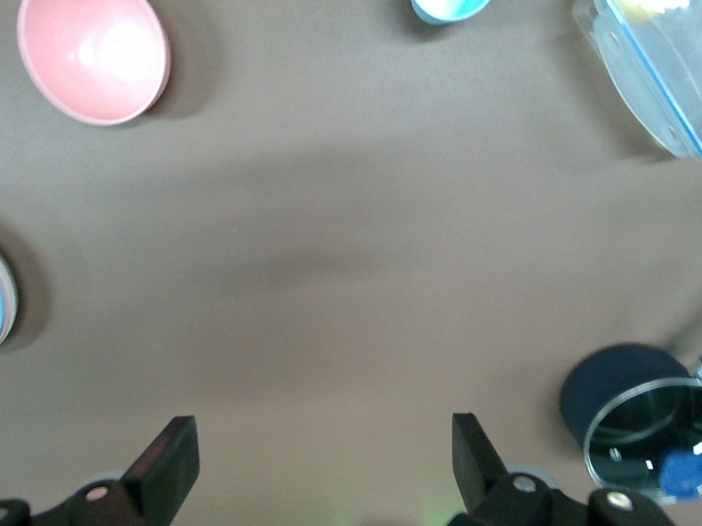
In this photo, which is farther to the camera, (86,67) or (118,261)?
(118,261)

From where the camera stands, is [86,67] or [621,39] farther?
[86,67]

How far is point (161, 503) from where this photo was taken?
122 mm

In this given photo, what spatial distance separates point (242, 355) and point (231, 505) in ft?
0.884

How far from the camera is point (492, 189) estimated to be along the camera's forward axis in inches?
19.10

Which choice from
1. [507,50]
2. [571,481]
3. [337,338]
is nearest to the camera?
[507,50]

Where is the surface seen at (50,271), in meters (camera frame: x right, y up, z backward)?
(-0.377, -0.011, -0.544)

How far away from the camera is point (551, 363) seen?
55.4cm

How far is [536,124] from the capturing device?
46.1 cm

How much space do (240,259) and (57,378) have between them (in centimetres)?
32.6

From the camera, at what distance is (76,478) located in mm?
658

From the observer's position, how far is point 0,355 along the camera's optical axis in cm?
58.9

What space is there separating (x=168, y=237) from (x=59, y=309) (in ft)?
0.613

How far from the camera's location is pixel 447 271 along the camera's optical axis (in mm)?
519

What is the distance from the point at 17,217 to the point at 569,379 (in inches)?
28.32

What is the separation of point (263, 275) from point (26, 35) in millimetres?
330

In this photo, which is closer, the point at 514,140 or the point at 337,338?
the point at 514,140

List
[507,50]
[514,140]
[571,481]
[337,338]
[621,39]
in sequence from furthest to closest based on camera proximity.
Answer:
[571,481]
[337,338]
[514,140]
[507,50]
[621,39]

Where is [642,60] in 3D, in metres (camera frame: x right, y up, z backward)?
(0.252, 0.175, -0.369)

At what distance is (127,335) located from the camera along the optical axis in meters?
0.570

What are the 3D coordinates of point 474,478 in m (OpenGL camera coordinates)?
(0.035, -0.061, -0.121)

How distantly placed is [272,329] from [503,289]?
0.292 metres

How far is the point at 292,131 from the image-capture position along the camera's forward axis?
0.475 metres
